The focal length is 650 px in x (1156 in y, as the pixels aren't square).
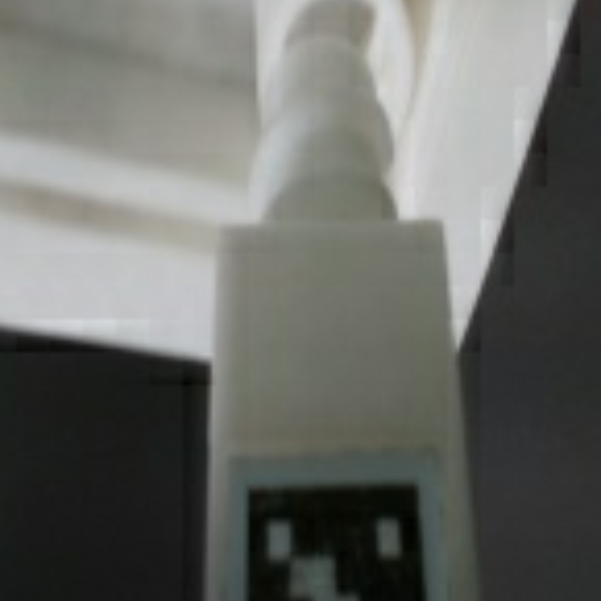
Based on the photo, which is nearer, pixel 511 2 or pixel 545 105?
pixel 511 2

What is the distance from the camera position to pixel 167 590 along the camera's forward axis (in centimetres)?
25.3

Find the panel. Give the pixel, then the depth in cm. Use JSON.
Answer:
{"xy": [68, 138], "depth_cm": 14.8}

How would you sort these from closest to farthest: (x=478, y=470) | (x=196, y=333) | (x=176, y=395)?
(x=196, y=333) → (x=176, y=395) → (x=478, y=470)

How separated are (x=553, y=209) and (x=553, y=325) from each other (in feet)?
0.092

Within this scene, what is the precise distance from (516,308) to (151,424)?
12.0 centimetres

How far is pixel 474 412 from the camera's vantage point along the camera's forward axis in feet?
0.743

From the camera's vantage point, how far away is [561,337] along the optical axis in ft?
0.709

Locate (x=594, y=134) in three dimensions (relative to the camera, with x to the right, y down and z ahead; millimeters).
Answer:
(82, -26, 186)

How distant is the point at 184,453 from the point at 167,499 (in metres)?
0.016

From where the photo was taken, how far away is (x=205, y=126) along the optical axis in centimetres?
16.1

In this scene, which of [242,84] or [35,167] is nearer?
[35,167]

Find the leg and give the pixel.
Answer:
[333,428]

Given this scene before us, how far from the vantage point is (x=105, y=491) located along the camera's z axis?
0.746 ft

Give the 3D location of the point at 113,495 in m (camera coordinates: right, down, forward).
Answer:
(-0.066, 0.039, 0.228)

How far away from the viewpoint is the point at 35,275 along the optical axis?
0.154 meters

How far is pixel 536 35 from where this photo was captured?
14.1 cm

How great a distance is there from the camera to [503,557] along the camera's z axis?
0.860ft

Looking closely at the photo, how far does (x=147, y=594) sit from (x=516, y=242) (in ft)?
0.509
